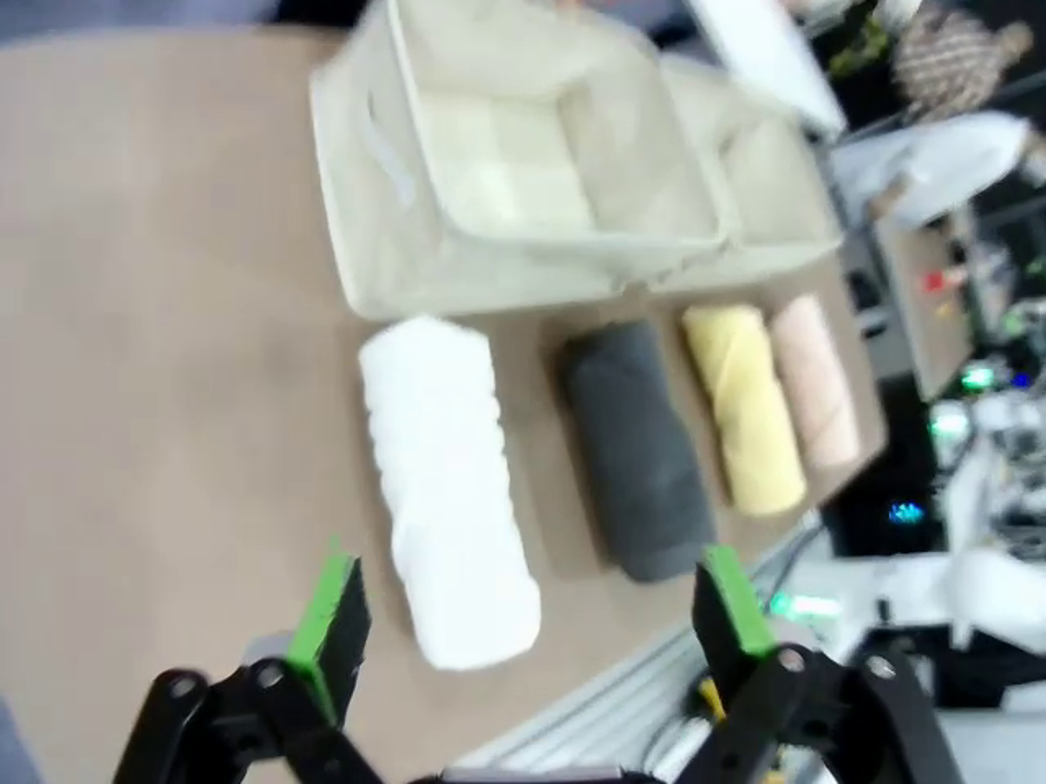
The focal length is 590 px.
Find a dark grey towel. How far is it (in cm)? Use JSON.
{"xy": [648, 494], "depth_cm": 44.3}
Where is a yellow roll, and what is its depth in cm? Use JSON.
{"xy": [728, 338], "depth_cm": 56.5}
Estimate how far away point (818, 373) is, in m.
0.665
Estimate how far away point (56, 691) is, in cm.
23.5
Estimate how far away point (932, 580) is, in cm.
71.3
